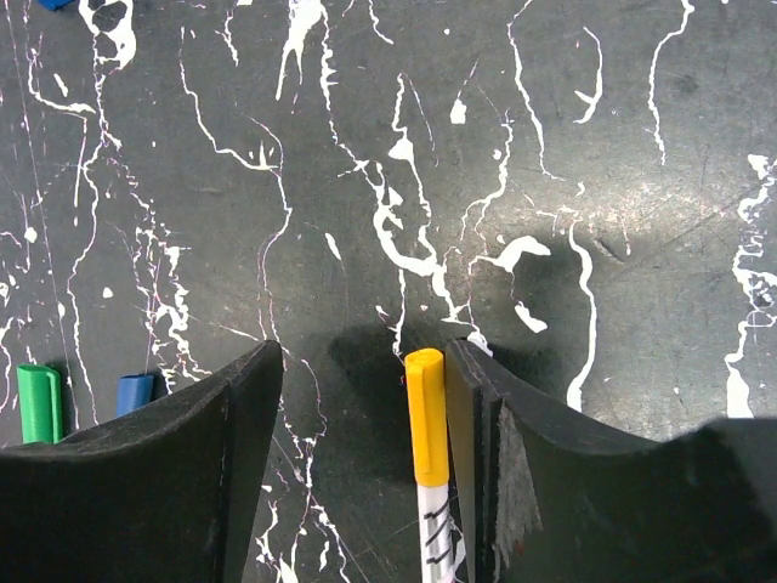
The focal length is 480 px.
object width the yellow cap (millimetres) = 10
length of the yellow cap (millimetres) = 42
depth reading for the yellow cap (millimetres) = 144
